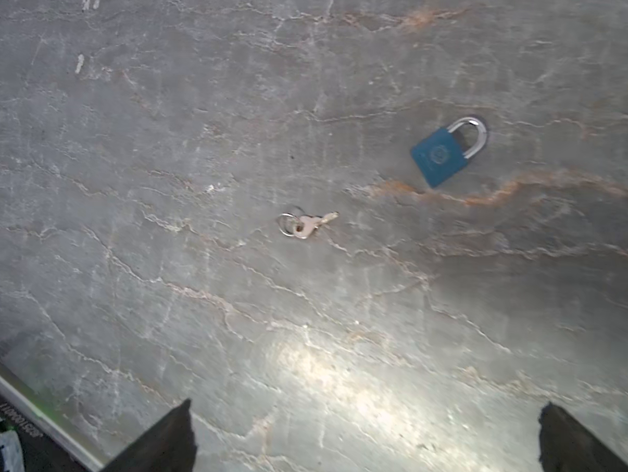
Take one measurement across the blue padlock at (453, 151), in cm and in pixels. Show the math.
Real size: about 2.5 cm
Edges: (438, 128), (464, 166)
Size in pixels = sqrt((464 - 438)^2 + (166 - 128)^2) = 46 px
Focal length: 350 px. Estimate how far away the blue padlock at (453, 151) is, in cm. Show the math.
Distance from the camera = focal length * real size / size in pixels = 350 * 2.5 / 46 = 19.0 cm
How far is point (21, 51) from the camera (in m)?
0.30
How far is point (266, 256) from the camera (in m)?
0.23
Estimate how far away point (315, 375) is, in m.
0.22
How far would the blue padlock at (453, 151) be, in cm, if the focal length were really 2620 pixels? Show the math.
Distance from the camera = focal length * real size / size in pixels = 2620 * 2.5 / 46 = 142.4 cm
